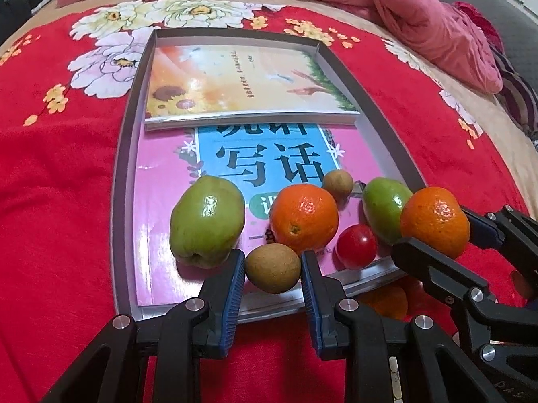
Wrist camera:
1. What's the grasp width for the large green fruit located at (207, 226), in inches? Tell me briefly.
That'd be about 1.5 inches.
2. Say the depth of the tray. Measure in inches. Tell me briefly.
Approximately 4.9 inches.
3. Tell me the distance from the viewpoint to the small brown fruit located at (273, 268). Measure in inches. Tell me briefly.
Looks like 4.3 inches.
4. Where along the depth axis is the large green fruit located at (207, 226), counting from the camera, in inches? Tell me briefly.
It's about 4.6 inches away.
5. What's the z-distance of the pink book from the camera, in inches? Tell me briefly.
Depth: 5.4 inches.
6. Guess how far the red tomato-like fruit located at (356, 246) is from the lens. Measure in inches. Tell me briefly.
Maybe 5.7 inches.
